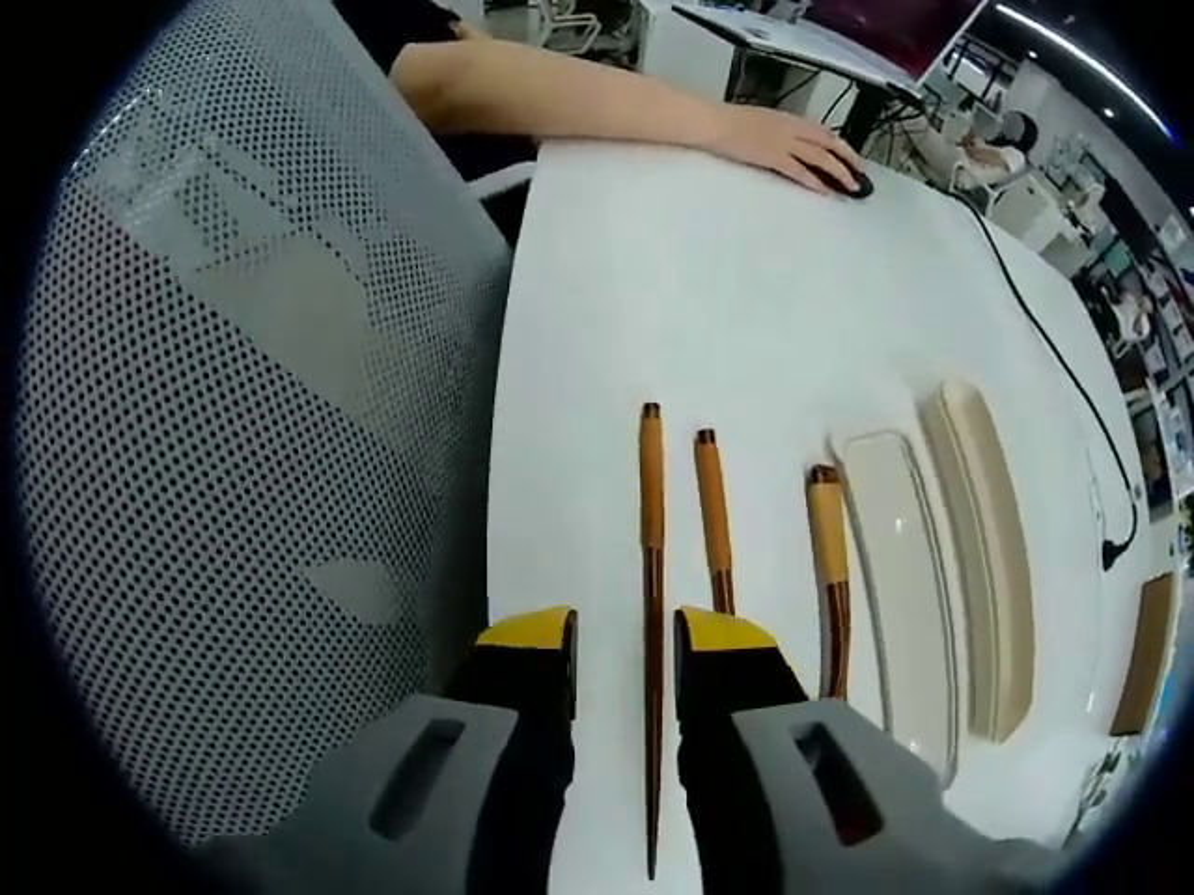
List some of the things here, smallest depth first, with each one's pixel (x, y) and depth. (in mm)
1. beige plastic case: [896, 536], 158 mm
2. wooden chopstick: [711, 495], 161 mm
3. wooden chopstick: [823, 489], 162 mm
4. wooden chopstick: [652, 454], 168 mm

